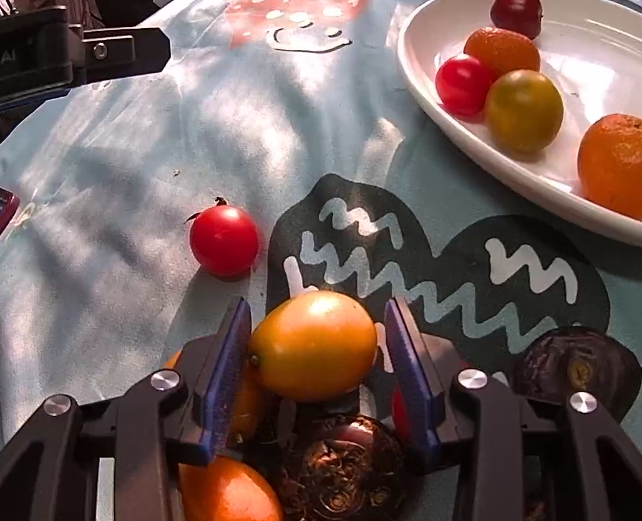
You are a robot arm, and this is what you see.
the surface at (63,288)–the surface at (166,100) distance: 16.3 centimetres
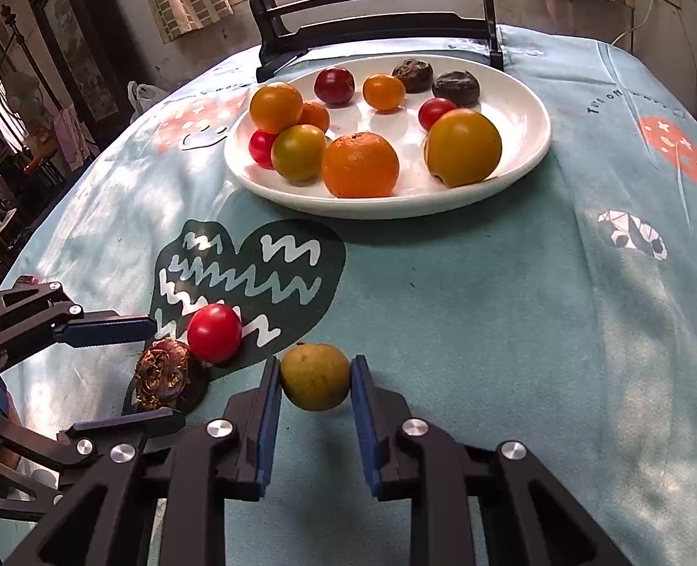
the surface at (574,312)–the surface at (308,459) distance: 14.0 centimetres
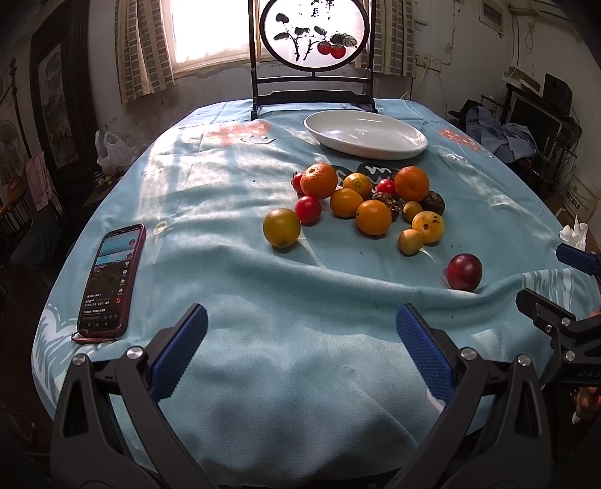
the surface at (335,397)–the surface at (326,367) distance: 2.3 centimetres
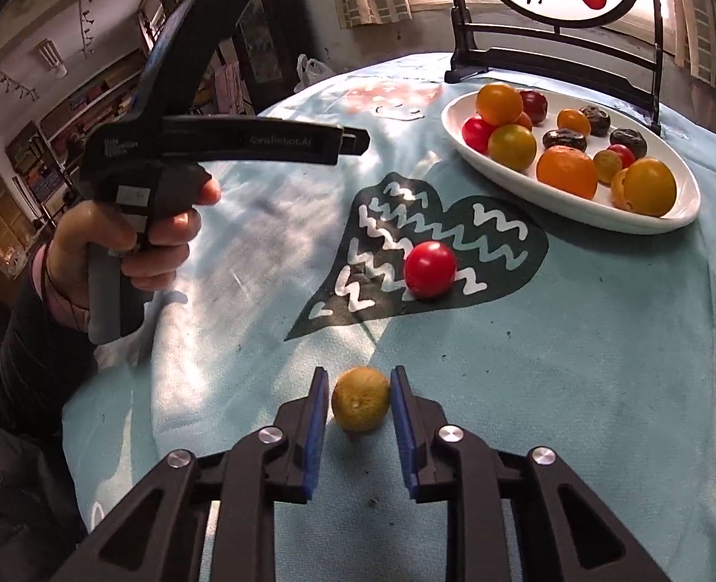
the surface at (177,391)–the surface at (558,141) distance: 33.0 centimetres
